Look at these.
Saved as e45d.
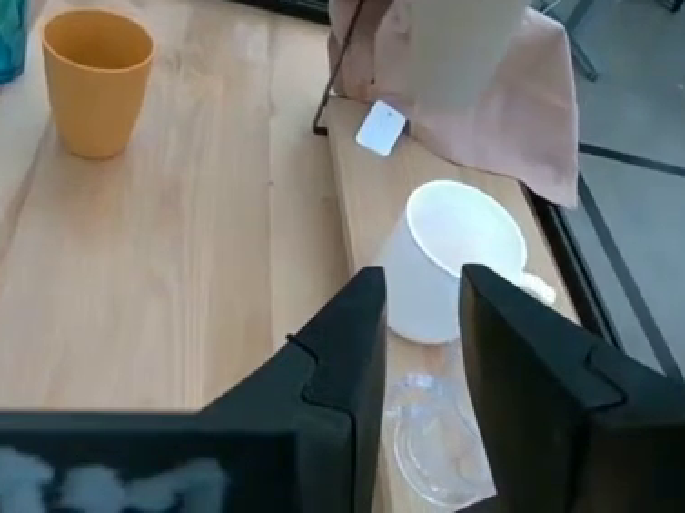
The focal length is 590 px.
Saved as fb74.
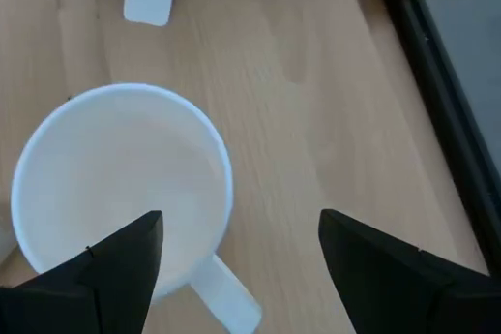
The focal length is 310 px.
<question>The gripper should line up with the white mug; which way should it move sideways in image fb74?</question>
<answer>left</answer>
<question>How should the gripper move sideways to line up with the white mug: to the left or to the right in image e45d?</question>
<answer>right</answer>
